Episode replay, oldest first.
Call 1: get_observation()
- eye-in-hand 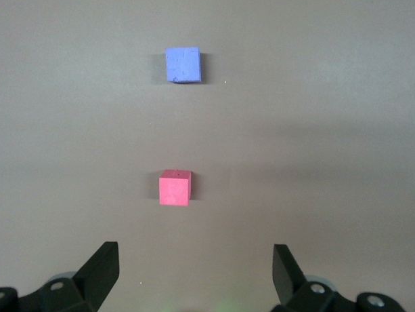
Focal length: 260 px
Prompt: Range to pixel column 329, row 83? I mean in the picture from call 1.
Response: Around 542 millimetres.

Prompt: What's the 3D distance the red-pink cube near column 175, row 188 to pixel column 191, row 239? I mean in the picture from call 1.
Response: Around 163 millimetres.

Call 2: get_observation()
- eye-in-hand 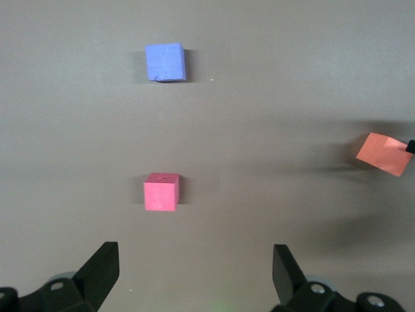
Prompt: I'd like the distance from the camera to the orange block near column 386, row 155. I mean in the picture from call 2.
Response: Around 487 millimetres.

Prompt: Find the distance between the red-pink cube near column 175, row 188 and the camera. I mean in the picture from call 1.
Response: Around 545 millimetres.

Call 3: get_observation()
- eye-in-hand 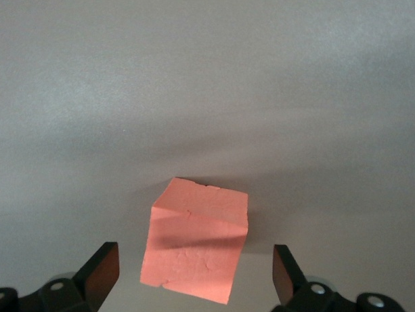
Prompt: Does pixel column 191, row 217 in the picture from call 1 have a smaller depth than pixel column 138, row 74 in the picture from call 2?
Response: No.

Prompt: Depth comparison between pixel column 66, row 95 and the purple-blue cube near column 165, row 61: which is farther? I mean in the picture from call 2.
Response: Pixel column 66, row 95.

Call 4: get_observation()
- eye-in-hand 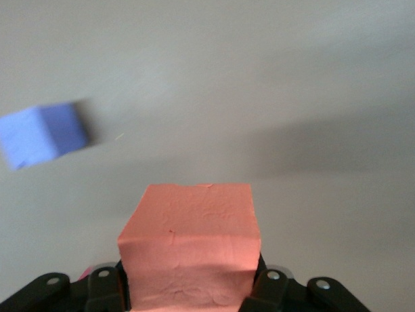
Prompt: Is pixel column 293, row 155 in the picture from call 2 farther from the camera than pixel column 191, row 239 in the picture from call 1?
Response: No.

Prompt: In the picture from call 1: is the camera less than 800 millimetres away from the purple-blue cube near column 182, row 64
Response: Yes.

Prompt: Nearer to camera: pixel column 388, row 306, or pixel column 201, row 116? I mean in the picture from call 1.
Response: Pixel column 388, row 306.

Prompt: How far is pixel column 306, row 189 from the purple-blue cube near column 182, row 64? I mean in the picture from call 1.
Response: Around 382 millimetres.

